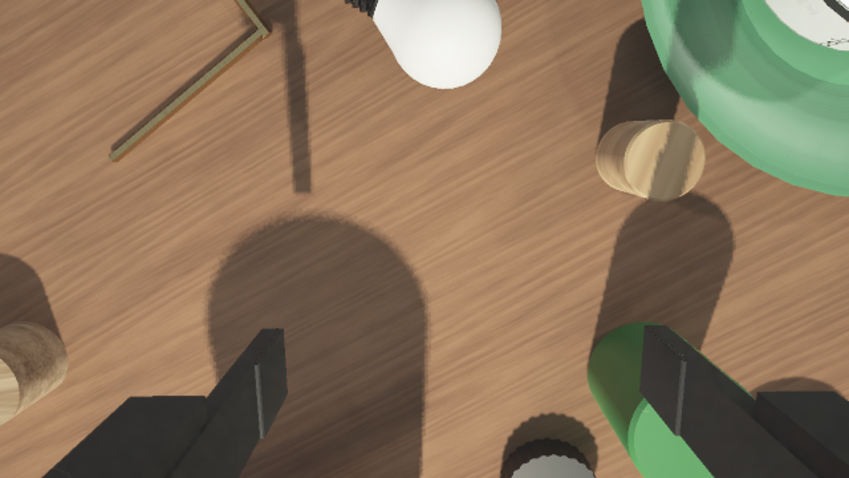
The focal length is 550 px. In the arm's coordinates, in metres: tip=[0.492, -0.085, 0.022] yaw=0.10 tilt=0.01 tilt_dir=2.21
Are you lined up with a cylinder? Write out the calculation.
Cylinder: pixel (652, 158)
Spot straight below the gripper: (455, 306)
Gap right in the picture ≈ 0.058 m
Gap up in the picture ≈ 0.056 m
Picture right, in the arm's axes = (cos(yaw), sin(yaw)) = (cos(0.10), sin(0.10)) = (0.995, 0.100)
Picture up, in the arm's axes = (-sin(yaw), cos(yaw)) = (-0.100, 0.995)
Move = gap right × picture right + gap up × picture up = 0.058 × (0.995, 0.100) + 0.056 × (-0.100, 0.995) = (0.052, 0.062) m
Goal = tip + move = (0.492, -0.085) + (0.052, 0.062) = (0.544, -0.023) m
Length of the move = √(0.052² + 0.062²) = 0.081 m
Lined up (within 0.02 m)? 0.081 ≥ 0.02, so no
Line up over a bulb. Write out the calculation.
Bulb: pixel (438, 36)
Spot straight below the gripper: (455, 306)
Gap right in the picture ≈ -0.007 m
Gap up in the picture ≈ 0.092 m
Picture right, in the arm's axes = (cos(yaw), sin(yaw)) = (cos(0.10), sin(0.10)) = (0.995, 0.100)
Picture up, in the arm's axes = (-sin(yaw), cos(yaw)) = (-0.100, 0.995)
Move = gap right × picture right + gap up × picture up = -0.007 × (0.995, 0.100) + 0.092 × (-0.100, 0.995) = (-0.016, 0.091) m
Goal = tip + move = (0.492, -0.085) + (-0.016, 0.091) = (0.476, 0.006) m
Length of the move = √((-0.016)² + 0.091²) = 0.092 m
Lined up before moving (within 0.02 m)? 0.092 ≥ 0.02, so no
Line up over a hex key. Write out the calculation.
Hex key: pixel (199, 82)
Spot straight below the gripper: (455, 306)
Gap right in the picture ≈ -0.088 m
Gap up in the picture ≈ 0.082 m
Picture right, in the arm's axes = (cos(yaw), sin(yaw)) = (cos(0.10), sin(0.10)) = (0.995, 0.100)
Picture up, in the arm's axes = (-sin(yaw), cos(yaw)) = (-0.100, 0.995)
Move = gap right × picture right + gap up × picture up = -0.088 × (0.995, 0.100) + 0.082 × (-0.100, 0.995) = (-0.096, 0.073) m
Goal = tip + move = (0.492, -0.085) + (-0.096, 0.073) = (0.396, -0.012) m
Length of the move = √((-0.096)² + 0.073²) = 0.121 m
Lined up before moving (within 0.02 m)? 0.121 ≥ 0.02, so no
